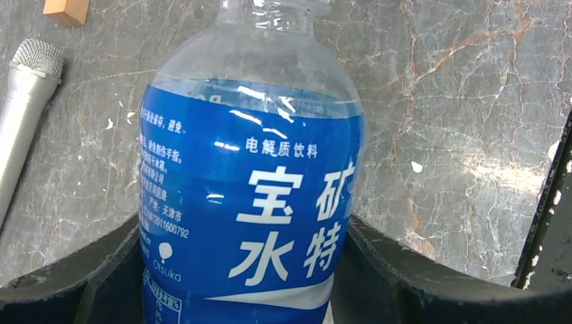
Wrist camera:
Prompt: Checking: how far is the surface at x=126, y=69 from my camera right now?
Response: 373 mm

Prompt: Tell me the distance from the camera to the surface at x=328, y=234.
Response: 92 mm

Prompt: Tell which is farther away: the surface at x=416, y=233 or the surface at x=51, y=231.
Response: the surface at x=51, y=231

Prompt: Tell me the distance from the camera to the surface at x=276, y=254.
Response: 84 mm

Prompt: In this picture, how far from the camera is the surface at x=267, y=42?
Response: 90 mm

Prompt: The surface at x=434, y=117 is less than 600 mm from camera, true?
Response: yes

